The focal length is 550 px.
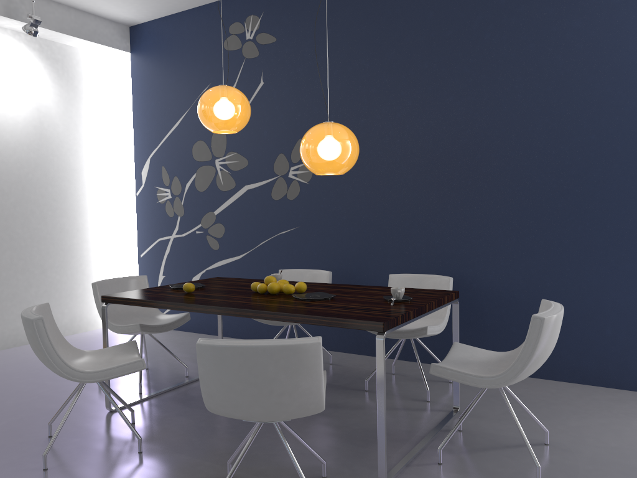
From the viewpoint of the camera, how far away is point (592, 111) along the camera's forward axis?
3.92 meters

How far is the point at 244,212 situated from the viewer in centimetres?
564

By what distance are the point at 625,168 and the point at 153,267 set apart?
4863 mm

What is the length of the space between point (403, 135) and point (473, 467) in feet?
9.12

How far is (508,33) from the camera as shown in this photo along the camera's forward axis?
419 centimetres

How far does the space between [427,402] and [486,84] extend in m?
2.44

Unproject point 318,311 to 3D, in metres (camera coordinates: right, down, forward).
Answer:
(0.00, 0.38, 2.88)

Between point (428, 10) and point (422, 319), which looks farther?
point (428, 10)

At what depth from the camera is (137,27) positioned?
20.8 feet

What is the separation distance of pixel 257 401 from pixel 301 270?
8.82 feet

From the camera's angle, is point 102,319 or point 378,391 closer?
point 378,391

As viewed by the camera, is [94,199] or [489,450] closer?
[489,450]

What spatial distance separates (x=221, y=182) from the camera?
19.0ft

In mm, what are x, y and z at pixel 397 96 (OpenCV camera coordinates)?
(674, -1209, 4691)

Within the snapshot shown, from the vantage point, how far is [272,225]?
5.46 metres

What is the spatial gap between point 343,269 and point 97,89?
3690 millimetres

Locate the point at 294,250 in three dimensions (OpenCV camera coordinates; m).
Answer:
(-0.23, 0.11, 5.34)

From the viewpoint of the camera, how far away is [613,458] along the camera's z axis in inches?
112

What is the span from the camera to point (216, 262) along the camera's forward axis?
19.3ft

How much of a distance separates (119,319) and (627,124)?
3979mm

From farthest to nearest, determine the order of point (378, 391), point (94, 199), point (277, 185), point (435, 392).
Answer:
point (94, 199), point (277, 185), point (435, 392), point (378, 391)

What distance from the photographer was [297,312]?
287cm

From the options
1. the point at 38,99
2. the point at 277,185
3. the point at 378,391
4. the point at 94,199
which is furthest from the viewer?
the point at 94,199
